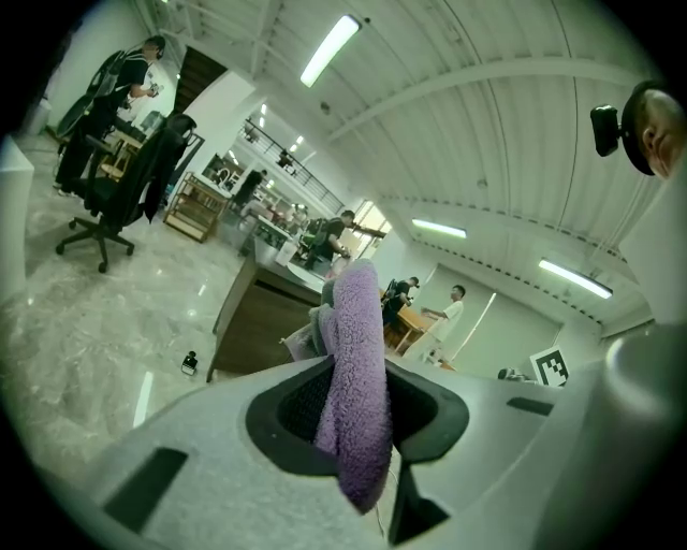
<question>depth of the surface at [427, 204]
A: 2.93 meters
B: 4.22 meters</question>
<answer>A: 2.93 meters</answer>
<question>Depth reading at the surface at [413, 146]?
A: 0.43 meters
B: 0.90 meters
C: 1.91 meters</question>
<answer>C: 1.91 meters</answer>
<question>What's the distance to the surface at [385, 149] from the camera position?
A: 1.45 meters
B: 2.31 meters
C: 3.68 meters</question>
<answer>B: 2.31 meters</answer>
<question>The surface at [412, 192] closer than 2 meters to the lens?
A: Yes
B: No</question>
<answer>B: No</answer>
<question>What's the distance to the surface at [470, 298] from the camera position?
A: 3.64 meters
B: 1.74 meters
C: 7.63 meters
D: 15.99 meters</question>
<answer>A: 3.64 meters</answer>
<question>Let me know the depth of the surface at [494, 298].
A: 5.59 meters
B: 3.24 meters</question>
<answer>B: 3.24 meters</answer>
